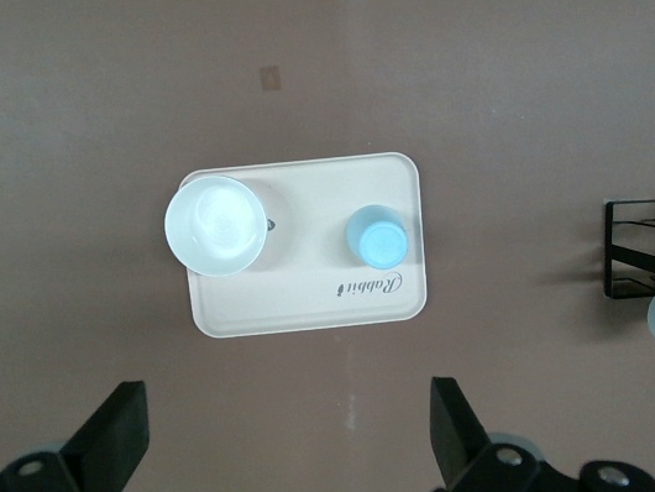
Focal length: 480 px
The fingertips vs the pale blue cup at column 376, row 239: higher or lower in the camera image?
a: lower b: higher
a
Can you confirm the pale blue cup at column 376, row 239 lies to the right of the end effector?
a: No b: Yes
b
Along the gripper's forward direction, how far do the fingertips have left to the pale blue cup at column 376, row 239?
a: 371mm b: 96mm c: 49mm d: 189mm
a
